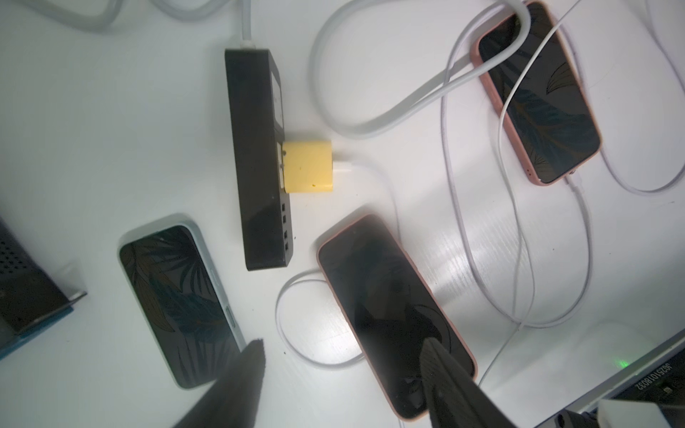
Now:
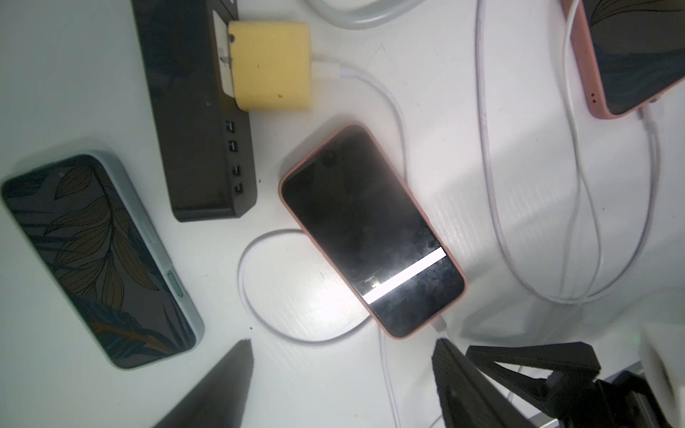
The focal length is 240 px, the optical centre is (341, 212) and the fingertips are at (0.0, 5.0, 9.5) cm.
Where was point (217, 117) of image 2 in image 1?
[278, 204]
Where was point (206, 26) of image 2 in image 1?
[273, 152]
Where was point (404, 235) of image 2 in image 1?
[399, 289]
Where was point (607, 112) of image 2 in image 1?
[539, 181]
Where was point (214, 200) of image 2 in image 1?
[272, 256]
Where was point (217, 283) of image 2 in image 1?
[260, 315]
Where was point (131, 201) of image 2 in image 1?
[205, 257]
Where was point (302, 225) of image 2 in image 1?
[327, 279]
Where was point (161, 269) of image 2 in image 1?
[222, 306]
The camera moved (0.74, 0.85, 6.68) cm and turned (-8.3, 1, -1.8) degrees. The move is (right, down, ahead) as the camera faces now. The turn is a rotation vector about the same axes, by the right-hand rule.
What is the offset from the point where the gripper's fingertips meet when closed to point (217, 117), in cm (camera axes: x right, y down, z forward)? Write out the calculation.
Match in image 1: (278, 204)
Lens distortion: small
Corrected for the turn = (278, 204) rotated by (8.3, -1, 1.8) degrees = (273, 167)
Shift in x = 273 − 217 = 56 px
Pixels from centre = 273 − 341 = -68 px
Depth = (focal length × move right − pixels from centre × move ahead) / shift = (240 × 0.74 − (-68) × 6.68) / 56 = (177.6 − (-454.24)) / 56 = 631.84 / 56 = 11.3 cm
Right of the camera ≈ -5.9 cm
Down from the camera ≈ -4.2 cm
From the fingertips = (right, down, depth) − fingertips = (-5.9, -4.2, 11.3) − (0.0, 5.0, 9.5) = (-5.9, -9.2, 1.8) cm
Between the fingers? no
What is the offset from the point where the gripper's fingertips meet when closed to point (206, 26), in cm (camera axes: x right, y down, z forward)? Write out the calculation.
Match in image 1: (273, 152)
Lens distortion: small
Corrected for the turn = (273, 152) rotated by (8.3, -1, 1.8) degrees = (268, 111)
Shift in y = 111 − 26 = 85 px
Pixels from centre = 111 − 212 = -101 px
Depth = (focal length × move down − pixels from centre × move ahead) / shift = (240 × 0.85 − (-101) × 6.68) / 85 = (204 − (-674.68)) / 85 = 878.68 / 85 = 10.3 cm
Right of the camera ≈ -5.9 cm
Down from the camera ≈ -7.5 cm
From the fingertips = (right, down, depth) − fingertips = (-5.9, -7.5, 10.3) − (0.0, 5.0, 9.5) = (-5.9, -12.5, 0.8) cm
Between the fingers? no
